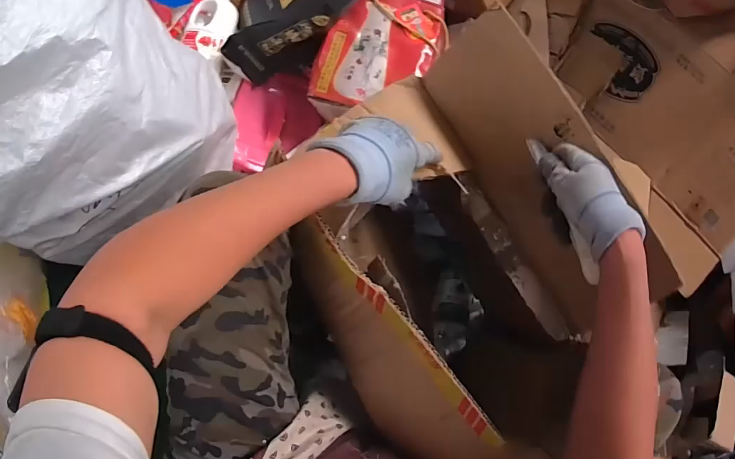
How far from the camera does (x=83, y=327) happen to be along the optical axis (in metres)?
0.211

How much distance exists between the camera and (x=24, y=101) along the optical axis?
0.372 meters

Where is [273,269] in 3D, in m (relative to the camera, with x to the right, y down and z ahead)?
(-0.094, 0.042, 0.434)

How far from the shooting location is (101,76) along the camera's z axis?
1.384 feet

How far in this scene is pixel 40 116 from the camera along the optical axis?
1.263 ft

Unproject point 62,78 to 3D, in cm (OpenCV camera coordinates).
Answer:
(-35.6, -15.9, 39.1)

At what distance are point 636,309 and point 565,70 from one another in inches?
33.59

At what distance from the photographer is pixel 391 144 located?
39.2cm

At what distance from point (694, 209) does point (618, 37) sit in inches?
18.99

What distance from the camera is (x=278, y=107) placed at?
1.010m

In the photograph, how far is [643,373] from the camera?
29.8cm

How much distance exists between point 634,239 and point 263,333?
0.362 m

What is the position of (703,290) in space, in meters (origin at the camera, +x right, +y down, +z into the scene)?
(0.922, 0.212, 0.941)

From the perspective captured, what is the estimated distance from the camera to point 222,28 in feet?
3.213

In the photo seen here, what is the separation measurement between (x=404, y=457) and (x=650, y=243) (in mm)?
384

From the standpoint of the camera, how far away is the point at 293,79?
1.062 m

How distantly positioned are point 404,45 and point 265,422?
2.456 feet

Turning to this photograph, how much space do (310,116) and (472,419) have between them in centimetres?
80.7
